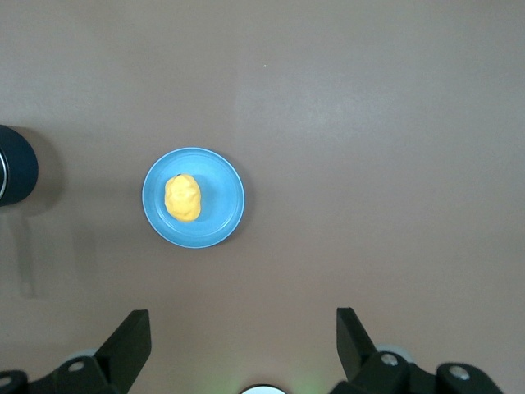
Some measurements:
Check whether the width of the potato near (182, 198) is under 16 centimetres. Reply YES or NO. Answer: YES.
How far is the plate near (225, 198) from the potato near (182, 198)? Answer: roughly 8.8 centimetres
Need depth of the potato near (182, 198) from the camera. Answer: 57.7 centimetres from the camera.
